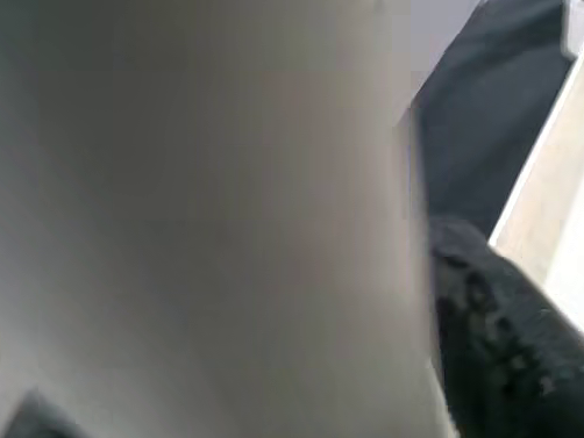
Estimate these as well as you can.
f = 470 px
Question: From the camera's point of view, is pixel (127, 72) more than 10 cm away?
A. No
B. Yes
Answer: A

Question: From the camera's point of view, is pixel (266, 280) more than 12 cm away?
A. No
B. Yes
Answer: A

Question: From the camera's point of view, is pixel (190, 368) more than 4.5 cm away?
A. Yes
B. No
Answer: A

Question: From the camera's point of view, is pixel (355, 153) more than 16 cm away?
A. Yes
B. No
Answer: B

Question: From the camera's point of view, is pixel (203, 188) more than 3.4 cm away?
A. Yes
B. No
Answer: A

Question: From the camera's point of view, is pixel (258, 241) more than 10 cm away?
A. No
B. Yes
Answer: A

